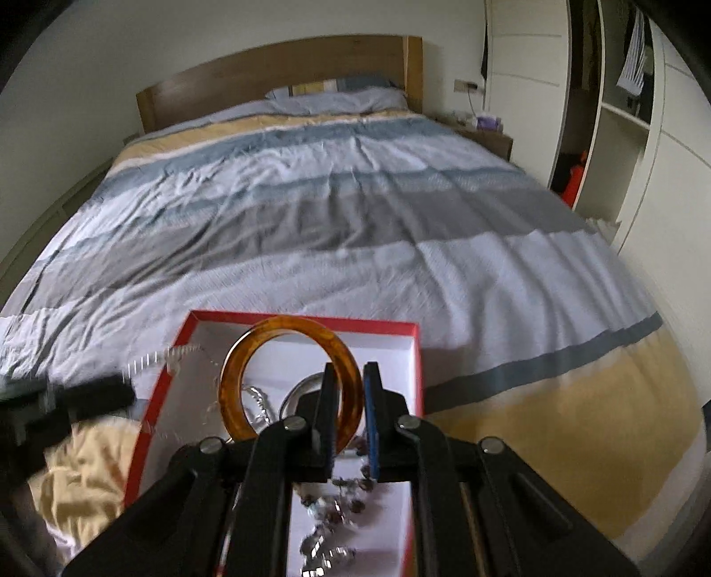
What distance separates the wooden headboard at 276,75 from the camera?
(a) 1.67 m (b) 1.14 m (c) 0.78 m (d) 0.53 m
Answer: (b)
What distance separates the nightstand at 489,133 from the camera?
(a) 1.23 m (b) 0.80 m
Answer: (a)
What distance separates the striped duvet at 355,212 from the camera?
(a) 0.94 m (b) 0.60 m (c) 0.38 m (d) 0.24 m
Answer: (c)
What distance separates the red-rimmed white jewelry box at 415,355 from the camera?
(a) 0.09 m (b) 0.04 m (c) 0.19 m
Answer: (c)
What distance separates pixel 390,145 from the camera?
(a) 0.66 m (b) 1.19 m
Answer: (a)
